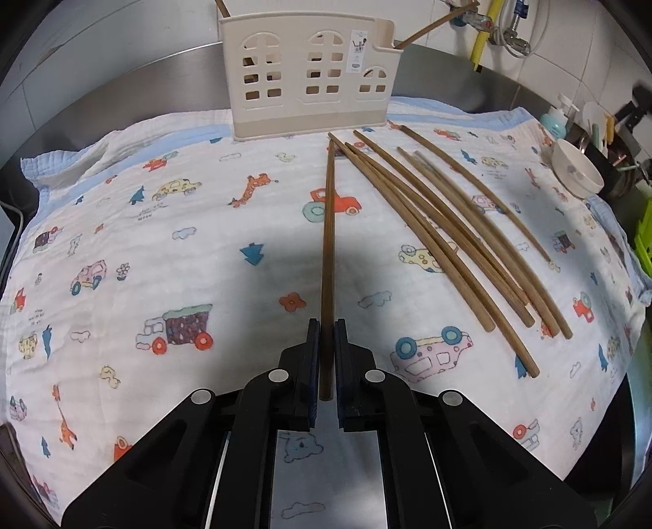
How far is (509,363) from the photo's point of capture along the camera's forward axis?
0.126 m

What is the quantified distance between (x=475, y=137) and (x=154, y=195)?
0.435 metres

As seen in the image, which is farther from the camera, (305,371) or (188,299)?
(188,299)

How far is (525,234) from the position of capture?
0.196 m

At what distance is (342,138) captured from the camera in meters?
0.250

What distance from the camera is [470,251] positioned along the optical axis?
0.168 m

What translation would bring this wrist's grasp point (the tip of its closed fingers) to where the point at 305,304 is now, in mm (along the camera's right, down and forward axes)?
(-13, -11, 13)

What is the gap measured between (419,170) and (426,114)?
18.9 cm

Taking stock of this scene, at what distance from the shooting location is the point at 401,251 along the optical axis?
0.556ft

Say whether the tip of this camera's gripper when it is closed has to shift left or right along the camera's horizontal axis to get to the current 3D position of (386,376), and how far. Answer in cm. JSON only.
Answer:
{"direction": "right", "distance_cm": 2.0}

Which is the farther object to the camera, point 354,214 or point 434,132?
point 434,132

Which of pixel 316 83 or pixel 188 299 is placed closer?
pixel 188 299

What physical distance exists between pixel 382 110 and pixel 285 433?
0.332m

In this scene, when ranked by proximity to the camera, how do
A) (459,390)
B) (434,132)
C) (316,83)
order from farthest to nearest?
1. (434,132)
2. (316,83)
3. (459,390)

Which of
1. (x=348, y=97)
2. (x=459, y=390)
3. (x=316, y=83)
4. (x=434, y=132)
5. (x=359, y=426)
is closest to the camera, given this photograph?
(x=359, y=426)

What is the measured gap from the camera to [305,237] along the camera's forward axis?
0.171 meters

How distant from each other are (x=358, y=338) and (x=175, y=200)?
18.4 centimetres

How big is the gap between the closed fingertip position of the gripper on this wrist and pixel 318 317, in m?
0.011

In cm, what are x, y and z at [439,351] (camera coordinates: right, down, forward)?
(6.5, 5.2, 13.1)

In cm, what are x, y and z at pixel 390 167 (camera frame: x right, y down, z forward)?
(6.0, -9.1, 22.4)

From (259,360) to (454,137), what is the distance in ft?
1.185

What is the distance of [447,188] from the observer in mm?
213

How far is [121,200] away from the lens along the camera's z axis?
7.23 inches

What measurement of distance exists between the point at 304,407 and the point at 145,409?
0.106 metres

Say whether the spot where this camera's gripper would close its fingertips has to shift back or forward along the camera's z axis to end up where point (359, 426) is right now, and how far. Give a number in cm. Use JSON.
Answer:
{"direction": "back", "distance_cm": 6.4}

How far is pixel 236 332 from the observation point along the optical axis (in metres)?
0.130

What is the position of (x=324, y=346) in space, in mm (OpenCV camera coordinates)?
(-2, 41, 119)
